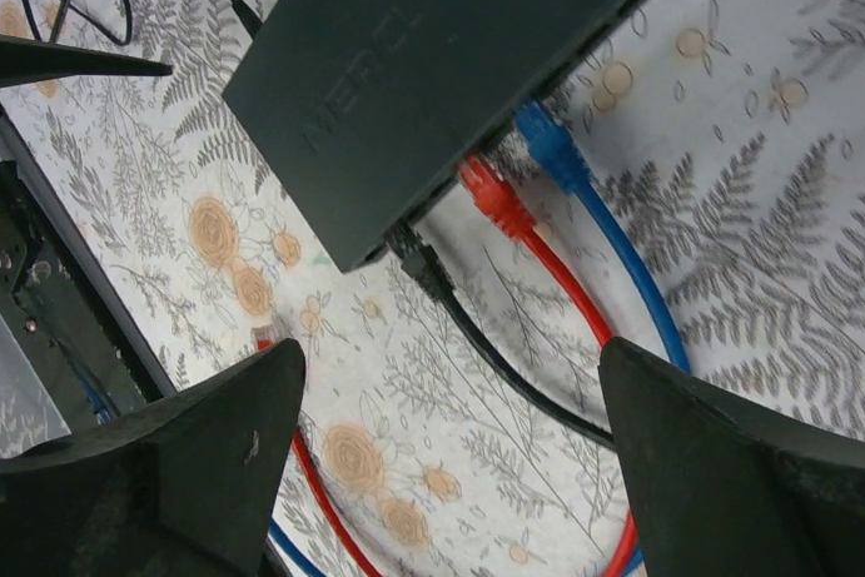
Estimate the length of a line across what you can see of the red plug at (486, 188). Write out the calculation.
Actual size ≈ 3.5 cm
Edge pixels: (462, 163), (527, 232)
Apparent size = √((527 - 462)² + (232 - 163)²) = 95 px
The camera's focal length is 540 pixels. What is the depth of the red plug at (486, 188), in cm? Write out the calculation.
Depth = focal length × actual size / apparent size = 540 × 3.5 / 95 = 19.9 cm
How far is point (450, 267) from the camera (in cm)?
23.1
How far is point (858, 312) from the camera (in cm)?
16.3
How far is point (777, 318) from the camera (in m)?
0.175
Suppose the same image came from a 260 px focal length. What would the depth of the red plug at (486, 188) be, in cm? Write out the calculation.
Depth = focal length × actual size / apparent size = 260 × 3.5 / 95 = 9.6 cm
